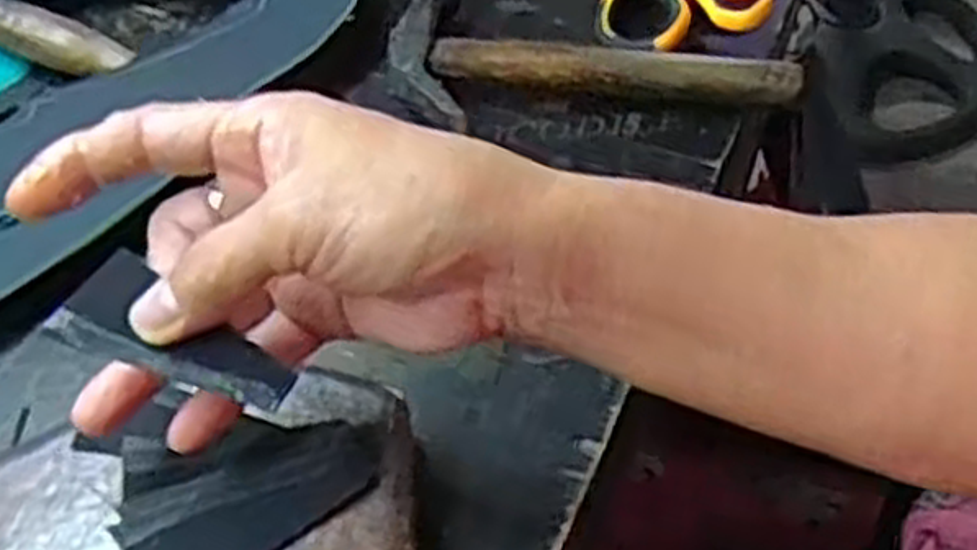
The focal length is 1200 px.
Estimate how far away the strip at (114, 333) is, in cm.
33.4
